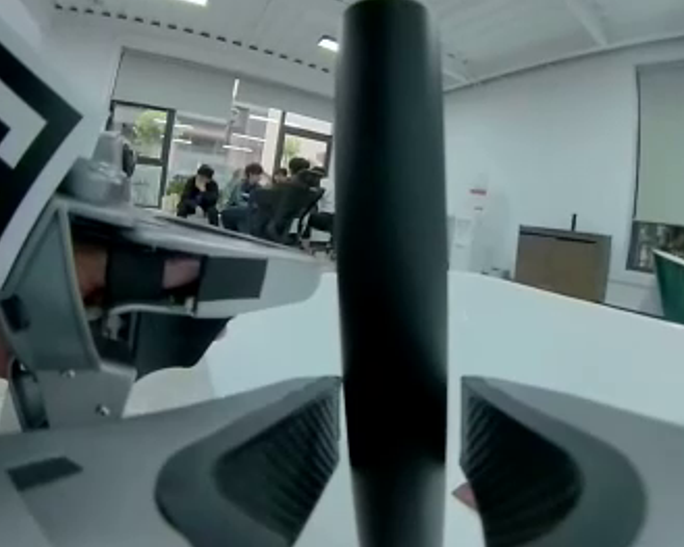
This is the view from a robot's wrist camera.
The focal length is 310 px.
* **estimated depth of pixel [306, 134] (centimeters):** 463
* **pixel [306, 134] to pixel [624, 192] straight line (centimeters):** 435
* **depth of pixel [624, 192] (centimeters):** 217
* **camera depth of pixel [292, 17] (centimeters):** 288
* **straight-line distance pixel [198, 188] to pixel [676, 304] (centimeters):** 511
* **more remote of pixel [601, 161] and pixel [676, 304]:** pixel [601, 161]
